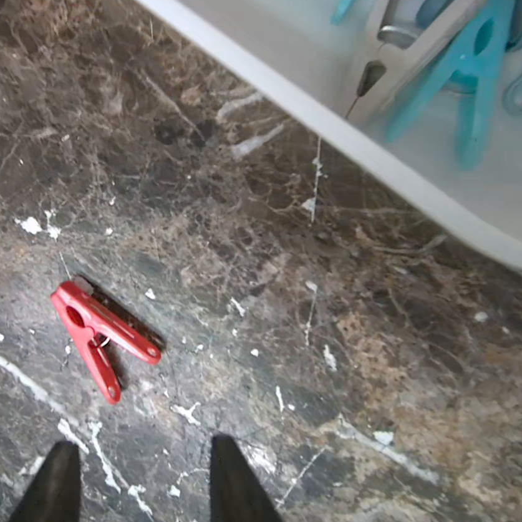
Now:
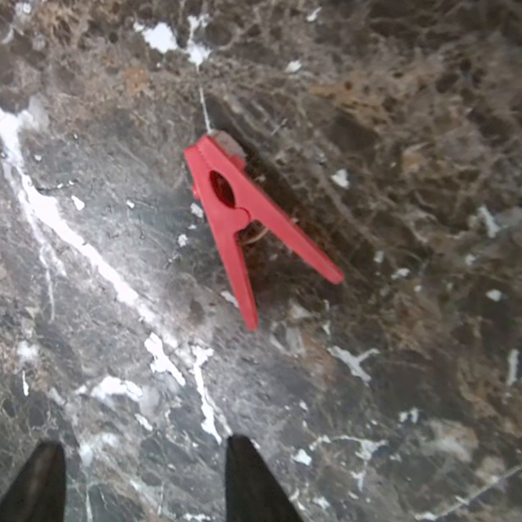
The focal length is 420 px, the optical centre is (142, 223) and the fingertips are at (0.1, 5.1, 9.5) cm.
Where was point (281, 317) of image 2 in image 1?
[137, 391]
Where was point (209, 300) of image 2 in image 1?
[92, 388]
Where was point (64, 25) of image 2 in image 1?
out of view
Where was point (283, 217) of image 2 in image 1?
[121, 324]
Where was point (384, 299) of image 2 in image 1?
[194, 367]
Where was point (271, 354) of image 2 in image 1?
[137, 418]
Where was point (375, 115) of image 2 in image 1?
[159, 253]
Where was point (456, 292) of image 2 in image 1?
[233, 355]
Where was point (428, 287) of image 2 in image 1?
[217, 354]
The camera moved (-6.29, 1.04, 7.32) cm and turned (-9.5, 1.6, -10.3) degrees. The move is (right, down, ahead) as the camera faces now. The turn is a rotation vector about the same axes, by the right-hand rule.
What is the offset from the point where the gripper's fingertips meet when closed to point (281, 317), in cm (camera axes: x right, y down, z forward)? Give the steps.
In image 1: (137, 391)
Lens distortion: small
Corrected for the turn = (137, 391) rotated by (9.5, -1.6, 10.3) degrees = (103, 311)
Shift in x = 103 - 281 = -178 px
Pixels from centre = 103 - 142 = -39 px
Depth = (focal length * move right - pixels from centre * move ahead) / shift = (420 * (-6.29) - (-39) * 7.32) / (-178) = (-2641.8 - (-285.48)) / (-178) = -2356.32 / (-178) = 13.2 cm
Right of the camera: about 4.4 cm
Down from the camera: about 2.8 cm
From the fingertips = (right, down, depth) - fingertips = (4.4, 2.8, 13.2) - (0.1, 5.1, 9.5) = (4.3, -2.3, 3.7) cm
Between the fingers? no
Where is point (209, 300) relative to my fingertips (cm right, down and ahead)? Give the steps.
In image 1: (92, 388)
Lens distortion: small
Corrected for the turn = (92, 388) rotated by (9.5, -1.6, 10.3) degrees = (61, 301)
Shift in x = 61 - 209 = -148 px
Pixels from centre = 61 - 142 = -81 px
Depth = (focal length * move right - pixels from centre * move ahead) / shift = (420 * (-6.29) - (-81) * 7.32) / (-148) = (-2641.8 - (-592.92)) / (-148) = -2048.88 / (-148) = 13.8 cm
Right of the camera = (x - centre x) * depth / focal length = (209 - 142) * 13.8 / 420 = 2.2 cm
Down from the camera = (y - centre y) * depth / focal length = (300 - 223) * 13.8 / 420 = 2.5 cm
From the fingertips = (right, down, depth) - fingertips = (2.2, 2.5, 13.8) - (0.1, 5.1, 9.5) = (2.1, -2.6, 4.3) cm
Between the fingers? no
